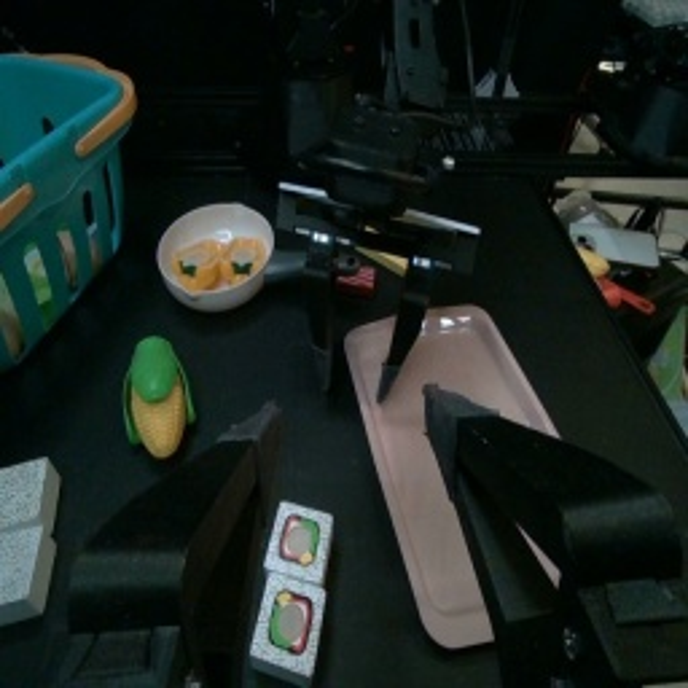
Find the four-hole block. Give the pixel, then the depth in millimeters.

I don't see any four-hole block in this image.

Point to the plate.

(420, 485)

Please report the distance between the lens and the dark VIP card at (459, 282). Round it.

I don't see a dark VIP card.

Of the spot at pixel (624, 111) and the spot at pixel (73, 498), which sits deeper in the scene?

The spot at pixel (624, 111).

